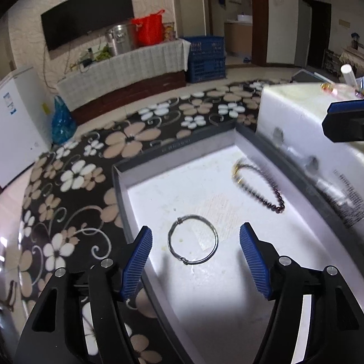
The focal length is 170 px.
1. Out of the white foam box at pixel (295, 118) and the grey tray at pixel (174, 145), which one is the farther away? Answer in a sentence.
I think the grey tray.
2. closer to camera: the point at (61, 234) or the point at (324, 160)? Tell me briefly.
The point at (324, 160), I think.
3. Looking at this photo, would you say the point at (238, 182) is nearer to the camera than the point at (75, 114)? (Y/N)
Y
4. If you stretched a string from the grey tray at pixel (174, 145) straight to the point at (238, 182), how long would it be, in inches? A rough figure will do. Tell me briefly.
3 in
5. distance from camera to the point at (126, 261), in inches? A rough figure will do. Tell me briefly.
3 in from the camera.
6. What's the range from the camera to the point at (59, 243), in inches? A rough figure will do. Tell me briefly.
7 in, roughly.
